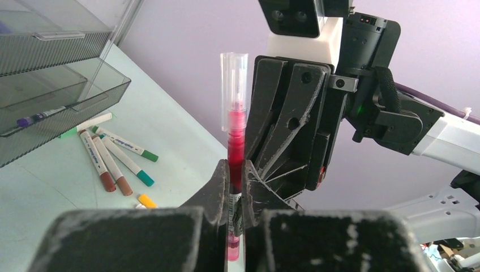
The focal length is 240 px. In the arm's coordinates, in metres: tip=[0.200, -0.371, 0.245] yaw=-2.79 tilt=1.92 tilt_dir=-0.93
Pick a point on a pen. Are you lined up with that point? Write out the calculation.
Pen: pixel (235, 136)
Where the gripper would land if lowered straight down: below the picture
Offset right in the picture ≈ -0.016 m
Offset up in the picture ≈ -0.008 m, ignoring height (the point only appears above the landing spot because of the viewpoint)
Picture right, in the arm's axes = (cos(yaw), sin(yaw)) = (cos(-2.79), sin(-2.79)) = (-0.939, -0.344)
Picture up, in the arm's axes = (-sin(yaw), cos(yaw)) = (0.344, -0.939)
Move = offset right × picture right + offset up × picture up = -0.016 × (-0.939, -0.344) + (-0.008) × (0.344, -0.939) = (0.012, 0.013) m
Target = tip + move = (0.200, -0.371) + (0.012, 0.013) = (0.212, -0.358) m
Distance to move = √(0.012² + 0.013²) = 0.018 m
Lined up (within 0.02 m)? 0.018 < 0.02, so yes
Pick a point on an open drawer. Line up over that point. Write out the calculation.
Open drawer: pixel (68, 90)
Where the gripper would land if lowered straight down: below the picture
Offset right in the picture ≈ -0.205 m
Offset up in the picture ≈ 0.243 m
Picture right, in the arm's axes = (cos(yaw), sin(yaw)) = (cos(-2.79), sin(-2.79)) = (-0.939, -0.344)
Picture up, in the arm's axes = (-sin(yaw), cos(yaw)) = (0.344, -0.939)
Move = offset right × picture right + offset up × picture up = -0.205 × (-0.939, -0.344) + 0.243 × (0.344, -0.939) = (0.276, -0.158) m
Target = tip + move = (0.200, -0.371) + (0.276, -0.158) = (0.476, -0.529) m
Distance to move = √(0.276² + (-0.158)²) = 0.318 m
Lined up already (within 0.02 m)? 0.318 ≥ 0.02, so no
